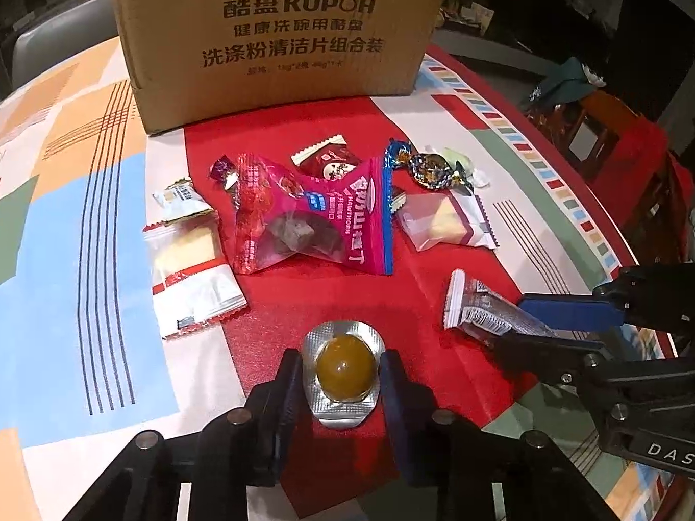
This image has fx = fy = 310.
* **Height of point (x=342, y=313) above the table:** 0.0 centimetres.
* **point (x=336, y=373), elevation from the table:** 1.7 centimetres.
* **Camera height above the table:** 13.4 centimetres.
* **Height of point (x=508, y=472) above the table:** 6.3 centimetres.
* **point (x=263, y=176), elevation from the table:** 3.6 centimetres.
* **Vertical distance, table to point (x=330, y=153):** 1.6 centimetres.
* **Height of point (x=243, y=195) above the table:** 2.9 centimetres.
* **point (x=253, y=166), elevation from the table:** 3.7 centimetres.
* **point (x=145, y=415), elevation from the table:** 0.0 centimetres.
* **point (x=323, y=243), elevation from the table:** 1.8 centimetres.
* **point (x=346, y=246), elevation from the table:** 1.8 centimetres.
